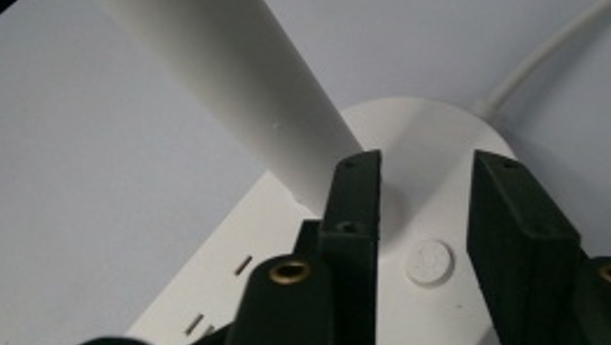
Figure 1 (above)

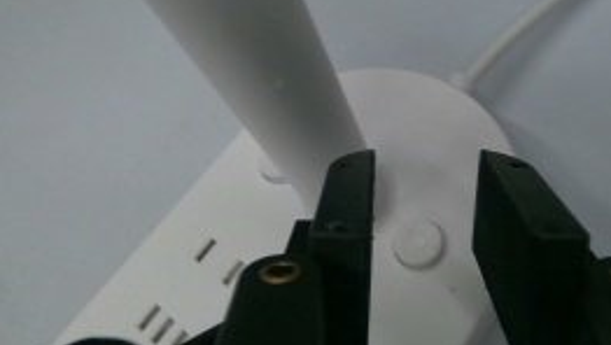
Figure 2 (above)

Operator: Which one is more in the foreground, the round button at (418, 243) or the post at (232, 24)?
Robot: post
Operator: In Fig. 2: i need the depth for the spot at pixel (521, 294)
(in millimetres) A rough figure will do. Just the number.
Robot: 73
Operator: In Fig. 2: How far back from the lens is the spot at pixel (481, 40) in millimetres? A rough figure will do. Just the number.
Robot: 199
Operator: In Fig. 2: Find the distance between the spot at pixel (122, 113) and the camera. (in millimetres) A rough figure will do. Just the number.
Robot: 245
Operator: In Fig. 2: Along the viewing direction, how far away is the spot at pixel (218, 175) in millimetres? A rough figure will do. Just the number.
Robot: 171
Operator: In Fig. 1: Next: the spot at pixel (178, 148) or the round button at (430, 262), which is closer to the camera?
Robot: round button at (430, 262)
